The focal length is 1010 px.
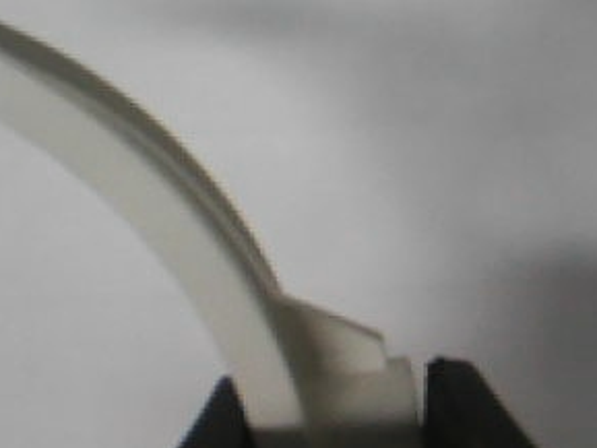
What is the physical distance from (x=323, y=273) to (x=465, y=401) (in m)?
0.089

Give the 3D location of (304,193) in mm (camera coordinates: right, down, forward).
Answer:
(1, -6, 188)

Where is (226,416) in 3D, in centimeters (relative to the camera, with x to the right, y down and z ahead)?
(-0.7, 1.9, 10.0)

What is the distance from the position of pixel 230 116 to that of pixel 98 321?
0.049 metres

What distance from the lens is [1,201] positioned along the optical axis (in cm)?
20.5

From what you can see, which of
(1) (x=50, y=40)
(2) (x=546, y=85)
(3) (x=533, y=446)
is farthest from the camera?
(1) (x=50, y=40)

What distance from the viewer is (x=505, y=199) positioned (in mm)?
178

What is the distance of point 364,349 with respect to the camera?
4.15 inches

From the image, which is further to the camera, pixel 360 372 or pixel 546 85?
pixel 546 85

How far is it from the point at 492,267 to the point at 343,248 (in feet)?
0.089

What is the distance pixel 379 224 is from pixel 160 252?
90 mm

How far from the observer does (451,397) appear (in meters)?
0.102

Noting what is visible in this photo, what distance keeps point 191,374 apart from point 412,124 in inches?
2.54

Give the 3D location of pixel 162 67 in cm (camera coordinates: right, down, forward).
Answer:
(-2.6, -3.0, 19.2)

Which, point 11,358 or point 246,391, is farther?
point 11,358

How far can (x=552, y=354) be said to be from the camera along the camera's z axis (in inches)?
7.08

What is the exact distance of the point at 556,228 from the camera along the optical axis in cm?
17.7

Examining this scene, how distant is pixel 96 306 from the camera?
0.202 m

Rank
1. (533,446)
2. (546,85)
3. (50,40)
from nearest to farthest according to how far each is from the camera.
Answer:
(533,446)
(546,85)
(50,40)

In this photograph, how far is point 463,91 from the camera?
17.8cm

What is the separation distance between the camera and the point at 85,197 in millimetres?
200

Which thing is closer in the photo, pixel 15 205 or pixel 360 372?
pixel 360 372

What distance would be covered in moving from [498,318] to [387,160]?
35 millimetres
